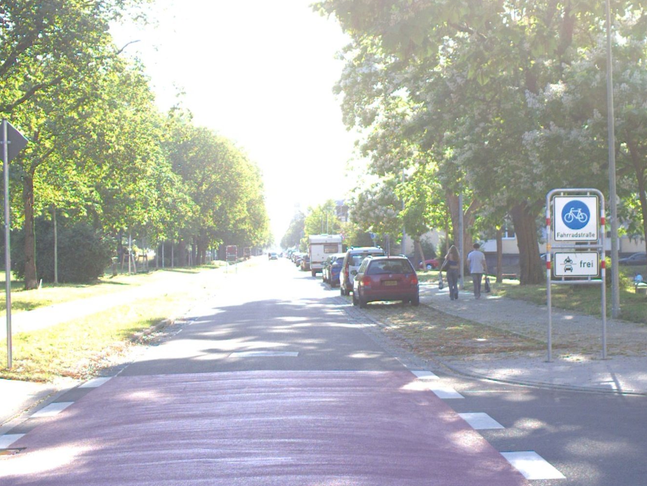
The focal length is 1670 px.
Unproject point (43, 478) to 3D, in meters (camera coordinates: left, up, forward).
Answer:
(1.94, -1.62, 11.60)

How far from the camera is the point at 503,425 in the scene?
46.0 ft

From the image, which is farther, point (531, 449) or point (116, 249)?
point (116, 249)

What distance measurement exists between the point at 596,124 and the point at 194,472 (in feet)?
112

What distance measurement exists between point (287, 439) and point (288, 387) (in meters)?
5.00

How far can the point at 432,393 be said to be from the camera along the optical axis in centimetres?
1764

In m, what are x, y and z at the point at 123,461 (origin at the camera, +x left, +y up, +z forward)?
(1.49, -1.61, 12.44)

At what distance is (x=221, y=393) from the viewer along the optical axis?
59.2 ft

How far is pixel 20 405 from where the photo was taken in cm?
1736

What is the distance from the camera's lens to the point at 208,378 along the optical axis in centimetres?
2032

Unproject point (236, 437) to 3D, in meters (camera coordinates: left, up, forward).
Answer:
(0.72, -1.59, 13.74)

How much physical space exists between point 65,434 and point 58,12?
20.4 metres

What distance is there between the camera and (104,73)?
34.6 m

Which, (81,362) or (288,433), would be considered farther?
(81,362)

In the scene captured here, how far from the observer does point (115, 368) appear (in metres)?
22.4

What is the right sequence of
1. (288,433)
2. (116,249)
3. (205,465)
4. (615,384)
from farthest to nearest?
(116,249)
(615,384)
(288,433)
(205,465)

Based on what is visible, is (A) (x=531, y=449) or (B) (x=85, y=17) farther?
(B) (x=85, y=17)

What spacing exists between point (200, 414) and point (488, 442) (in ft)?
12.8

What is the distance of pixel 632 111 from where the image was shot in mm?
37626

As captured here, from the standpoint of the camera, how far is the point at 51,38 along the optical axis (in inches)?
1334

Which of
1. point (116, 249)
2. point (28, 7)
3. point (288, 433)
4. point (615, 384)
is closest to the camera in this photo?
point (288, 433)

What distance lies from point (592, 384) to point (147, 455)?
725 cm

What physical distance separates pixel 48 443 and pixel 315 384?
5360 mm
